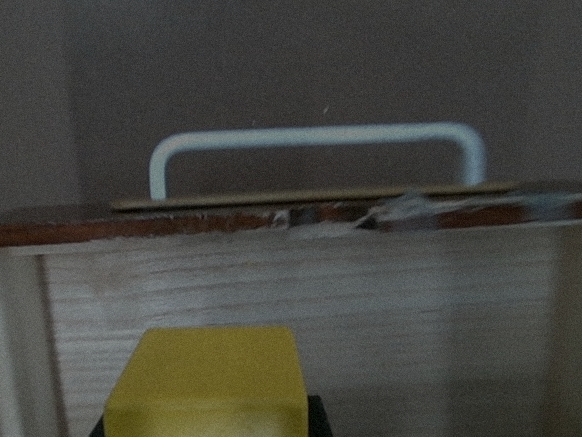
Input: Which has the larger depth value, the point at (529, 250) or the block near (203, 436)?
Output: the point at (529, 250)
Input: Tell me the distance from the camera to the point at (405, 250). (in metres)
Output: I'd estimate 0.285 m.
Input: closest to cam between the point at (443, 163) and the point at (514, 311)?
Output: The point at (514, 311) is closer to the camera.
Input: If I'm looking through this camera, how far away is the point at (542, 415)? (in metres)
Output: Estimated at 0.320 m.
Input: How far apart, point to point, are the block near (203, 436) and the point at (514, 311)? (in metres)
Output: Looks like 0.241 m.
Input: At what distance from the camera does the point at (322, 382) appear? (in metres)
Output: Maybe 0.294 m.
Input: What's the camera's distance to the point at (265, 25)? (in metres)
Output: The point at (265, 25) sits about 0.356 m away.
